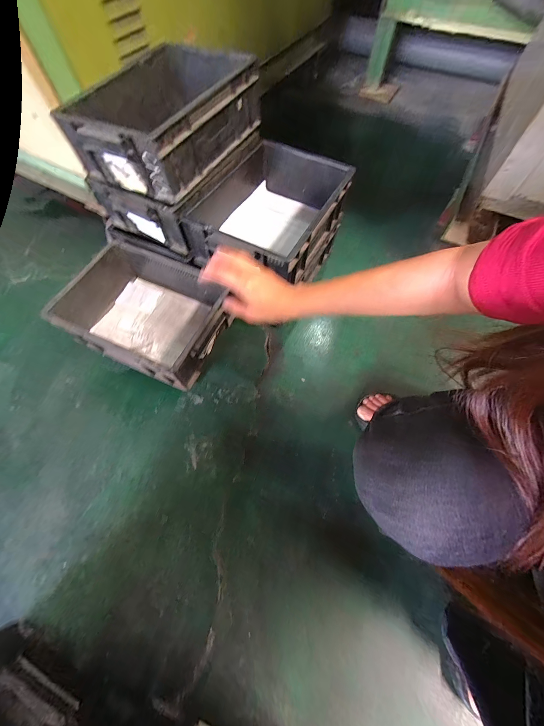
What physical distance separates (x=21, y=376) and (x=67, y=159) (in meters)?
0.522

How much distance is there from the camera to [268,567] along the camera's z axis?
480 mm

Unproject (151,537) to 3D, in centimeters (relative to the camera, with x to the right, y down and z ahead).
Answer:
(-21.8, 31.7, 48.4)

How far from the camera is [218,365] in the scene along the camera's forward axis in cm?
62.1

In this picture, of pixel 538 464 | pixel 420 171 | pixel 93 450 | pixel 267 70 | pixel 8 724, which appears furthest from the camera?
pixel 420 171

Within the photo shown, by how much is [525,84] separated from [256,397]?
113.7 centimetres

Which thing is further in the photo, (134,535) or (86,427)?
(86,427)

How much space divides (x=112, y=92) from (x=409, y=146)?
111.6 centimetres

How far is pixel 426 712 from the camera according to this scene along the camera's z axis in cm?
39.5

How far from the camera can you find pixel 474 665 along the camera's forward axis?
0.308 metres

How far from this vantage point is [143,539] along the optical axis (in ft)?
1.582

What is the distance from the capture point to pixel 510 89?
2.506 ft

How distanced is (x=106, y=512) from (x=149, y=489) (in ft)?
0.280

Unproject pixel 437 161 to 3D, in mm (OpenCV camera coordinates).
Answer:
(716, -869, 1153)

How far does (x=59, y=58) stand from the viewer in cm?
46.8

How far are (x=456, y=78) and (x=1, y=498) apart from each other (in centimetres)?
229.9

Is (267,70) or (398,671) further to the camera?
(267,70)

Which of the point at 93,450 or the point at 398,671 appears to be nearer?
the point at 398,671

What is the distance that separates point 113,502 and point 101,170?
67.6 centimetres

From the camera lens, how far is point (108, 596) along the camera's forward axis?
0.435 metres

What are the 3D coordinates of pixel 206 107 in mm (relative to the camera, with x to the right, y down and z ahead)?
(-122, -474, 494)

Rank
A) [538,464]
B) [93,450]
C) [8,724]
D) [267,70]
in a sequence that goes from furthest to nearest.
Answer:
1. [267,70]
2. [93,450]
3. [8,724]
4. [538,464]

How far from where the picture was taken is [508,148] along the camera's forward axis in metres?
0.558
